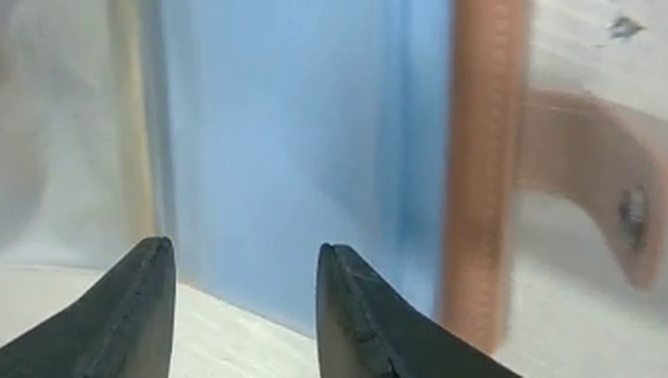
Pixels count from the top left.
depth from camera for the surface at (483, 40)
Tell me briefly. Depth: 0.166m.
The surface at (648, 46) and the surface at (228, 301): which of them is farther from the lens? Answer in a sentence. It would be the surface at (228, 301).
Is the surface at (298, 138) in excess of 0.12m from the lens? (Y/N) Y.
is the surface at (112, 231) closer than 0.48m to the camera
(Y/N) Y.
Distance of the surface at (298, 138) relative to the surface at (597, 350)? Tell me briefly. 0.079m or so.
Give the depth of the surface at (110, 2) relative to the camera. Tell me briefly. Maybe 0.189m.
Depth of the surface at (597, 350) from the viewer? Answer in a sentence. The camera is 0.182m from the surface at (597, 350).
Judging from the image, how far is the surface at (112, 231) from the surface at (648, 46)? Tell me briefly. Looks like 0.138m.
